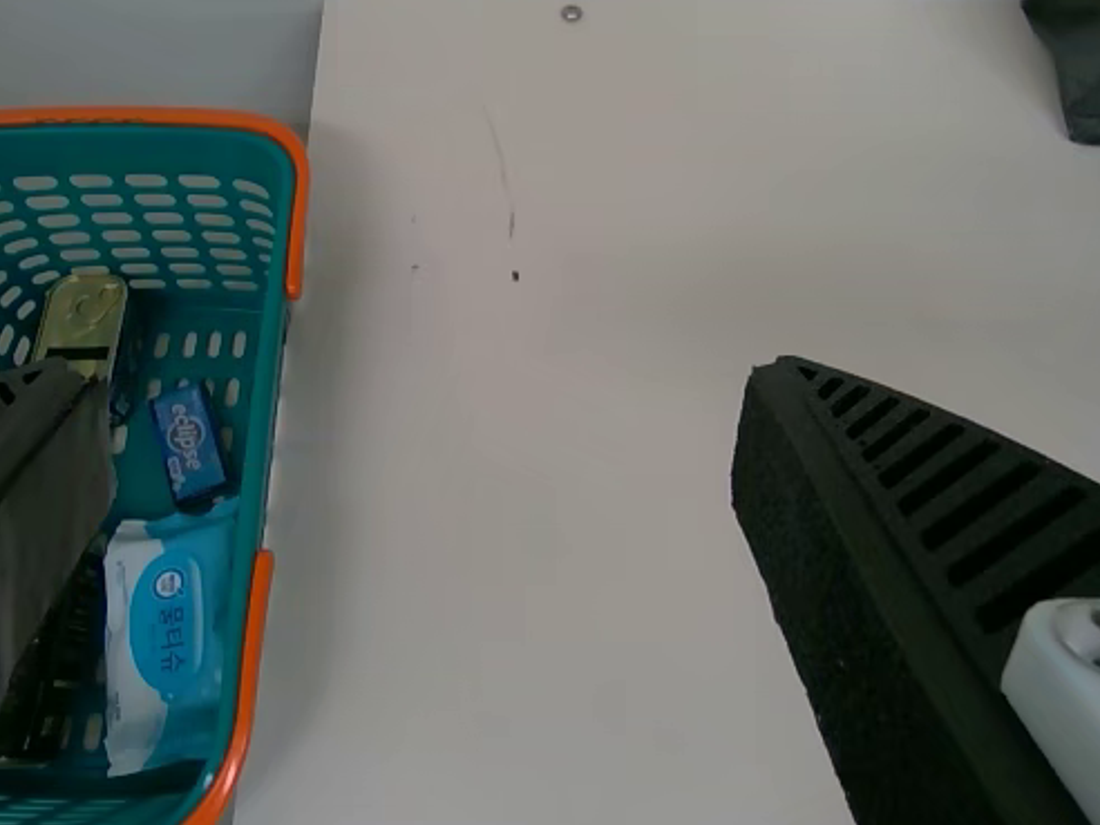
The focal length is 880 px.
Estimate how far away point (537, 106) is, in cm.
55.4
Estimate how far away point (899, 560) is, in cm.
8.0
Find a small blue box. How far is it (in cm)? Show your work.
Pixel: (182, 410)
Opposite edges: (163, 452), (217, 438)
Size in the image = √((217 − 163)² + (452 − 438)²) = 56 px
Actual size ≈ 3.6 cm
Distance = focal length × actual size / size in the image = 880 × 3.6 / 56 = 56.6 cm
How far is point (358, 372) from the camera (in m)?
0.47
